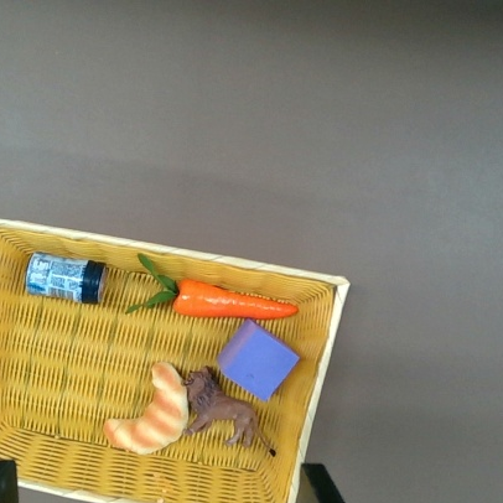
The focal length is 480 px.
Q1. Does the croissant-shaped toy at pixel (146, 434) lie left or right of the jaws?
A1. left

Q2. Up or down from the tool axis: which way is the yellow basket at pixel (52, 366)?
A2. down

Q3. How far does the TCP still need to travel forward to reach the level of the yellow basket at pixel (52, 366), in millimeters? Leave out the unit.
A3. 406

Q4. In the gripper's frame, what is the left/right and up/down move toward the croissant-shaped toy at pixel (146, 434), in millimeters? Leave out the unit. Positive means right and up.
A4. -41, -138

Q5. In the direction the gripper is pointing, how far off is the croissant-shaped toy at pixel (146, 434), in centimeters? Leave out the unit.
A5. 37.0

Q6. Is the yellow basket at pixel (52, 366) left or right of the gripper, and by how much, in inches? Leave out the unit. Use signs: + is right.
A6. -6.1

